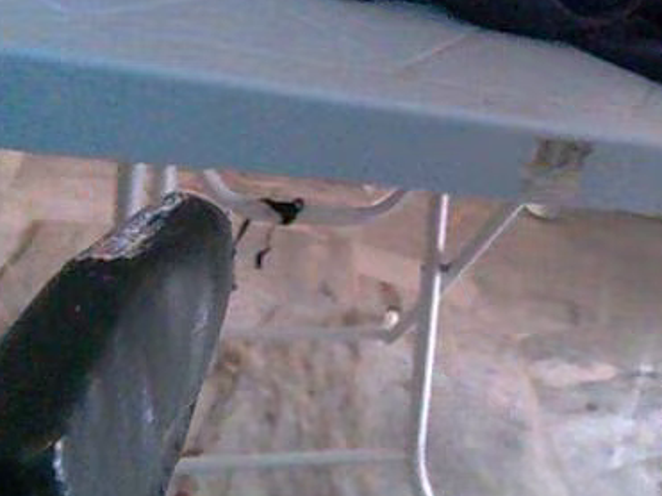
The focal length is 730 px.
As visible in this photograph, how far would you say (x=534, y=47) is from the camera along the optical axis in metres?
0.45

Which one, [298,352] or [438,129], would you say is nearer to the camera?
[438,129]

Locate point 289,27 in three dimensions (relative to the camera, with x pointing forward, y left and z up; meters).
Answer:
(0.372, 0.021, 0.115)

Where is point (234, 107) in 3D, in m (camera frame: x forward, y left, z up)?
(0.314, 0.041, 0.061)

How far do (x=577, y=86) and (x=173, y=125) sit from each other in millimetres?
232

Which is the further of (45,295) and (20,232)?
(20,232)

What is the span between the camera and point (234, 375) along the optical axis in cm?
113.7

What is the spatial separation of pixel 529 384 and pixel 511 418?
0.10 metres

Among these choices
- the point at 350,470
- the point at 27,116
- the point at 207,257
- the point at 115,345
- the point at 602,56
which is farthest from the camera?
the point at 350,470

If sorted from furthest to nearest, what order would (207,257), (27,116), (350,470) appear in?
(350,470), (27,116), (207,257)

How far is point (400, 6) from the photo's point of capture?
0.46 m

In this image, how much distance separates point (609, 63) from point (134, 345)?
46.5cm

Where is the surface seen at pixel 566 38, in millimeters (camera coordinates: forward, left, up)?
(477, -164, 145)

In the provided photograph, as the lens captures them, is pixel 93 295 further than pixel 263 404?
No

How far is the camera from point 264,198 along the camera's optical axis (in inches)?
31.80

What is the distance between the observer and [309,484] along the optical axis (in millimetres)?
1005

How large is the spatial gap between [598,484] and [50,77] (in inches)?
40.90

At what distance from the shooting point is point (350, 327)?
1.27 meters

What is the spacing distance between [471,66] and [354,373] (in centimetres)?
85.3

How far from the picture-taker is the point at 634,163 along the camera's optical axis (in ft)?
1.21

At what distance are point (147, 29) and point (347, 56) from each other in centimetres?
9.6

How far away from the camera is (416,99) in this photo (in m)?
0.33

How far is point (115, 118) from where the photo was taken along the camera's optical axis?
308 millimetres
